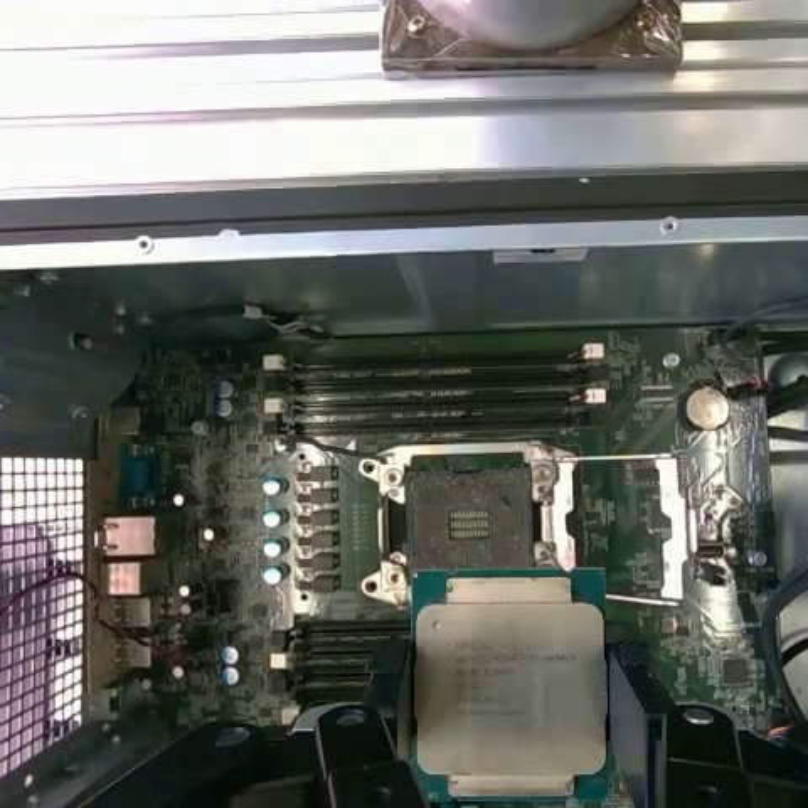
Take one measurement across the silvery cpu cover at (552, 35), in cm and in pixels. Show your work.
Actual span ≈ 15.1 cm
Opposite edges: (384, 35), (680, 35)
Apparent span = 680 - 384 = 296 px
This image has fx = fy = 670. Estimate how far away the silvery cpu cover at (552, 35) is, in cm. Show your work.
Depth = focal length · actual span / apparent span = 670 · 15.1 / 296 = 34.2 cm
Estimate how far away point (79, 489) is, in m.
0.28
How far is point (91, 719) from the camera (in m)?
0.28
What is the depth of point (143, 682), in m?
0.30
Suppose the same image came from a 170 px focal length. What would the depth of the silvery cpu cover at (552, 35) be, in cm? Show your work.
Depth = focal length · actual span / apparent span = 170 · 15.1 / 296 = 8.7 cm
